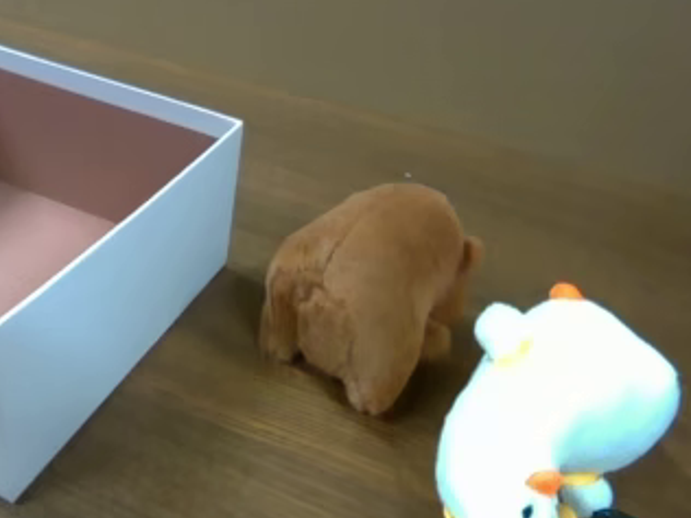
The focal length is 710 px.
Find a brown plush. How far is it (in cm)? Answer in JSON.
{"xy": [377, 261], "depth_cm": 31.1}
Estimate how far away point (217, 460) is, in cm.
30.7
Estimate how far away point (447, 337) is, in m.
0.350
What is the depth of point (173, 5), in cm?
64.4
